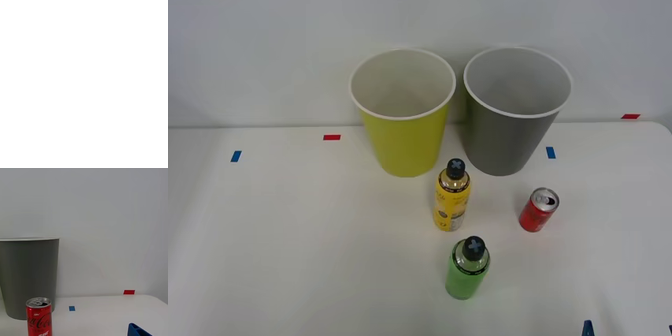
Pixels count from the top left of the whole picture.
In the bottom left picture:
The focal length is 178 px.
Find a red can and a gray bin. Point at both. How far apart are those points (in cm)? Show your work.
Red can: at (39, 324), depth: about 35.9 cm
Gray bin: at (25, 274), depth: about 47.0 cm
Offset in the image plane: about 11.7 cm
Depth offset = 47.0 - 35.9 = 11.1 cm
Total distance = sqrt(offset in the image plane^2 + depth offset^2) = sqrt(11.7^2 + 11.1^2) = 16.1 cm
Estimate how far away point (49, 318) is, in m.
0.371
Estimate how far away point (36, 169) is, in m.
0.560
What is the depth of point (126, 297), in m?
0.681
